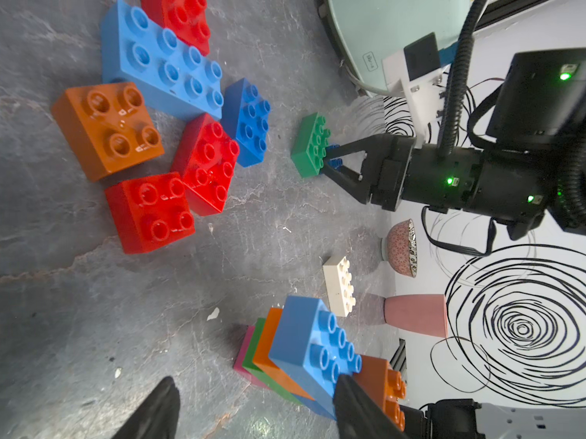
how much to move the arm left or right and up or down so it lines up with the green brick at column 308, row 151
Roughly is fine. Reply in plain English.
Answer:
Before approaching the green brick at column 308, row 151, the arm must first move 56 mm right and 40 mm up.
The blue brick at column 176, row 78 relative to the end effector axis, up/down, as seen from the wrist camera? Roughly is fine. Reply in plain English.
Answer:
To bring the jaws onto the blue brick at column 176, row 78 vertically in the wrist view, the gripper should travel 95 mm up.
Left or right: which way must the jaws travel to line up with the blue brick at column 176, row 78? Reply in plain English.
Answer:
In the photo, the blue brick at column 176, row 78 is found to the left of the gripper.
